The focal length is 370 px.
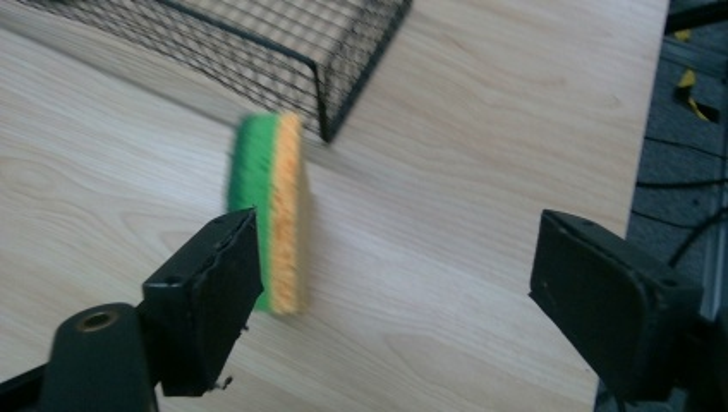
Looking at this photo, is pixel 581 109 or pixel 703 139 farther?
pixel 703 139

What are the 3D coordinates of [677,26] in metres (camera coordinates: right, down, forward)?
(0.850, -0.485, 1.005)

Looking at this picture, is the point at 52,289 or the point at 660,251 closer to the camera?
the point at 52,289

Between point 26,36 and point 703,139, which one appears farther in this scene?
point 703,139

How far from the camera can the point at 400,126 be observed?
0.852 ft

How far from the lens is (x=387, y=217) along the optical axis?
0.236m

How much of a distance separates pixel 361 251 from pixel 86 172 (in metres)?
0.184

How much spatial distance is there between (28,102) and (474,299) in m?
0.325

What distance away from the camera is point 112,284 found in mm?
215

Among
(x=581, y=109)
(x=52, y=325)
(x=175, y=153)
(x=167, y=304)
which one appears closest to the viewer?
(x=167, y=304)

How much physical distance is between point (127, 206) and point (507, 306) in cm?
24.0

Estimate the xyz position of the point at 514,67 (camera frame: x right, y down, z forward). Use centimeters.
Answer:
(11.4, -10.5, 28.2)

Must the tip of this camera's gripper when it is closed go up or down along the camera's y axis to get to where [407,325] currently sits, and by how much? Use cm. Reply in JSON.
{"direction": "down", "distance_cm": 6.2}

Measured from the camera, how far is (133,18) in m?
0.282

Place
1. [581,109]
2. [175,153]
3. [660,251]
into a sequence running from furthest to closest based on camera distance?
1. [660,251]
2. [581,109]
3. [175,153]

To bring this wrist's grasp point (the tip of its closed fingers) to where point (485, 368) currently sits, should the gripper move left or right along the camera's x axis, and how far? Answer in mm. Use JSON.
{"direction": "right", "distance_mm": 59}

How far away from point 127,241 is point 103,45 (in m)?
0.157

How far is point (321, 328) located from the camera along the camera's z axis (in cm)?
21.2

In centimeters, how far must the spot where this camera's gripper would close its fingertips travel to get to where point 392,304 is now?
11.7

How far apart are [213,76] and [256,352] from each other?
191mm

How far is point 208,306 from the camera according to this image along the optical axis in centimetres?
6.9

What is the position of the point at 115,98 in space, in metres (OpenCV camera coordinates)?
(-0.173, -0.075, 0.259)

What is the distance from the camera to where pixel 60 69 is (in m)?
0.266

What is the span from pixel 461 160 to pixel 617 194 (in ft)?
0.350

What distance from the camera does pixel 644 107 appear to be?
27.3 cm

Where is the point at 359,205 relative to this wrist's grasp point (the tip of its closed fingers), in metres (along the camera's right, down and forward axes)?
(-0.011, -0.007, 0.126)

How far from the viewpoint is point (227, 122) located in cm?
25.6
